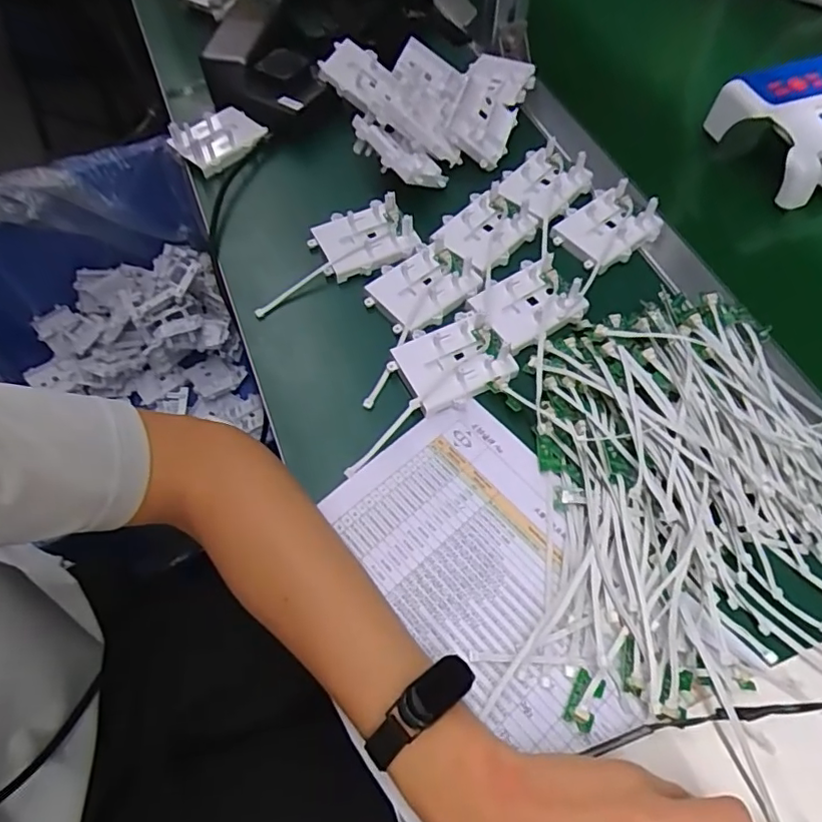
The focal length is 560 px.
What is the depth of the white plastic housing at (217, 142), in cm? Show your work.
Edges: (186, 160), (238, 110)
Actual size: about 7.2 cm
Apparent size = sqrt((238 - 186)^2 + (160 - 110)^2) = 72 px
Depth = focal length * actual size / apparent size = 560 * 7.2 / 72 = 56.0 cm
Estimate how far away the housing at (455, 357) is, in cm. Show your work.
Edges: (415, 396), (509, 352)
Actual size: about 8.0 cm
Apparent size = sqrt((509 - 415)^2 + (396 - 352)^2) = 104 px
Depth = focal length * actual size / apparent size = 560 * 8.0 / 104 = 43.1 cm
